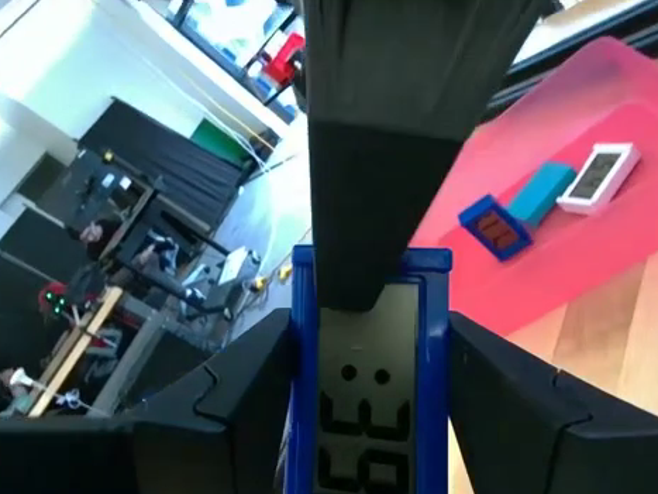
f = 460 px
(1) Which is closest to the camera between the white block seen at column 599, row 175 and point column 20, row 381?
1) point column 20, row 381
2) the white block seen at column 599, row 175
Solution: 2
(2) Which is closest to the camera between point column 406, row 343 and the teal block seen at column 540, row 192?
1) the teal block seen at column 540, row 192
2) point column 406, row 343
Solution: 2
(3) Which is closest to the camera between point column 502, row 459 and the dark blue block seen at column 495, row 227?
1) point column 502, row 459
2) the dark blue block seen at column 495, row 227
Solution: 1
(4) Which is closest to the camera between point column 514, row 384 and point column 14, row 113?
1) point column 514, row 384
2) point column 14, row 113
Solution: 1
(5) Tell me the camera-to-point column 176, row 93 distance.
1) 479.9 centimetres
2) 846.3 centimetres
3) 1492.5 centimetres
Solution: 1
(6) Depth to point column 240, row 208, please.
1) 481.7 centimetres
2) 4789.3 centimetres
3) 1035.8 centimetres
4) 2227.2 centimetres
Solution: 1
